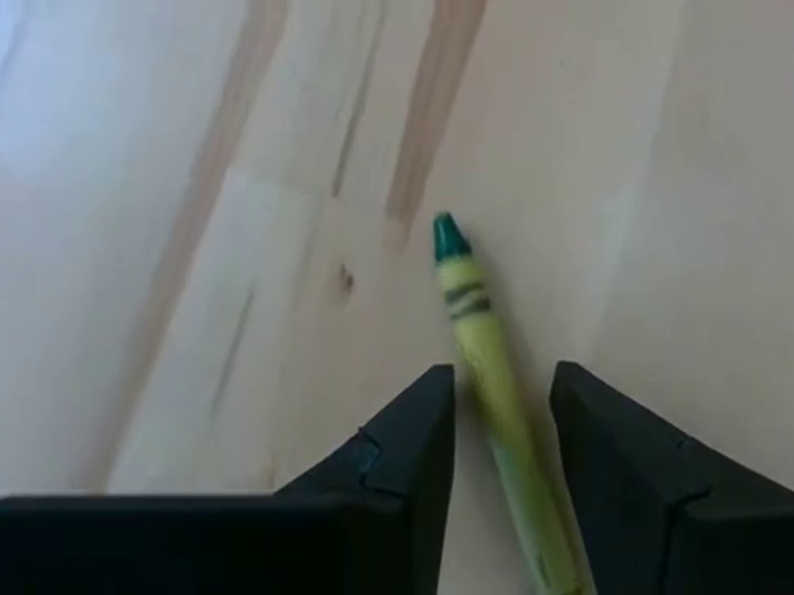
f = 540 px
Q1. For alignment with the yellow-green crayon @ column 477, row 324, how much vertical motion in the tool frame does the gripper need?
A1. Up by 0.023m

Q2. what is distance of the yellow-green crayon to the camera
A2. 0.085m

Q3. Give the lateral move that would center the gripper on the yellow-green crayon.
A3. Left by 0.008m

